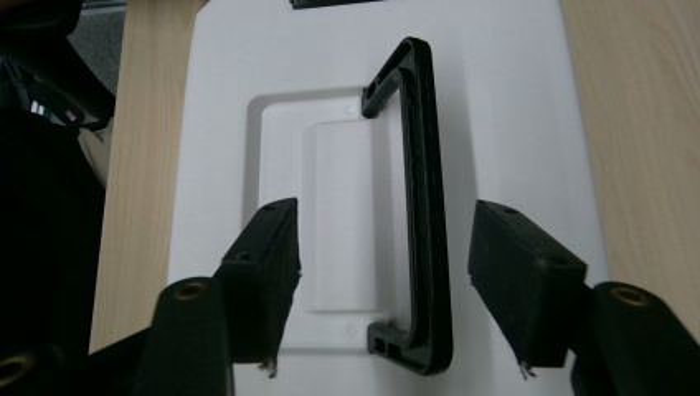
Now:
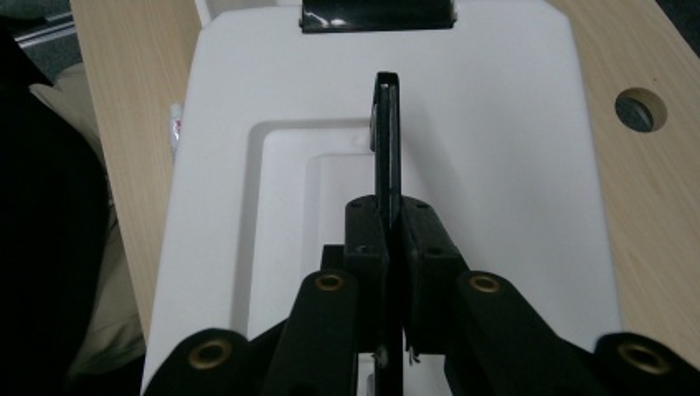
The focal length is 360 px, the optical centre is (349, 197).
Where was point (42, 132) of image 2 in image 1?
[63, 202]
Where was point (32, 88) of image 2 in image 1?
[80, 136]
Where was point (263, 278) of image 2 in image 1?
out of view
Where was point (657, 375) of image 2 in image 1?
on the gripper
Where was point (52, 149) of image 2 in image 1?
[67, 226]
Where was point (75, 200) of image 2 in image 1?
[74, 291]
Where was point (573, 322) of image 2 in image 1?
out of view
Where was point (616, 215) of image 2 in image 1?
out of view
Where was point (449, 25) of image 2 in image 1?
out of view
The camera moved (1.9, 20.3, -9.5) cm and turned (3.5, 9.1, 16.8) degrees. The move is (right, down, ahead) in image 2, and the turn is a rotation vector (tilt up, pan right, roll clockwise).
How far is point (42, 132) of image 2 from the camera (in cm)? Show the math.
In image 1: (63, 202)
Lens distortion: small
Corrected for the turn = (63, 202) rotated by (-3.5, -9.1, -16.8) degrees = (-28, 332)
Disparity in y = 332 − 132 = 200 px
Pixels from centre = 332 − 197 = 135 px
Depth = (focal length × move down − pixels from centre × move ahead) / disparity = (360 × 20.3 − 135 × (-9.5)) / 200 = (7308 − (-1282.5)) / 200 = 8590.5 / 200 = 43.0 cm
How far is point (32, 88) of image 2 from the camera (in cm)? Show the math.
In image 1: (80, 136)
Lens distortion: small
Corrected for the turn = (80, 136) rotated by (-3.5, -9.1, -16.8) degrees = (-25, 252)
Disparity in y = 252 − 88 = 164 px
Pixels from centre = 252 − 197 = 55 px
Depth = (focal length × move down − pixels from centre × move ahead) / disparity = (360 × 20.3 − 55 × (-9.5)) / 164 = (7308 − (-522.5)) / 164 = 7830.5 / 164 = 47.7 cm
